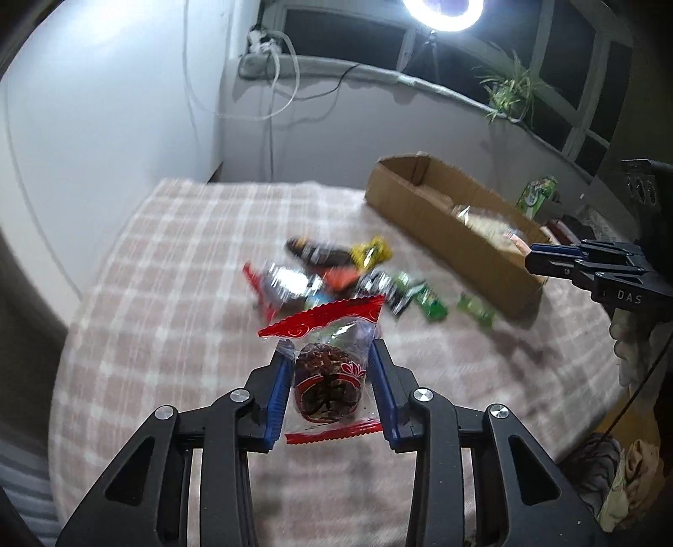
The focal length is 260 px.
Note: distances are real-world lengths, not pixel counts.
**Question:** distance pixel 364,249 and pixel 511,220
**Answer:** roughly 24.9 cm

**Question:** For pixel 475,102 and pixel 364,249, which is farther from the camera?
**Answer:** pixel 475,102

**Question:** Find the real distance, not the image one, between pixel 275,423 and pixel 475,102.
**Answer:** roughly 91.0 cm

**Question:** Judging from the image, how far is pixel 306,328 from pixel 428,175?
**Answer:** roughly 41.2 cm

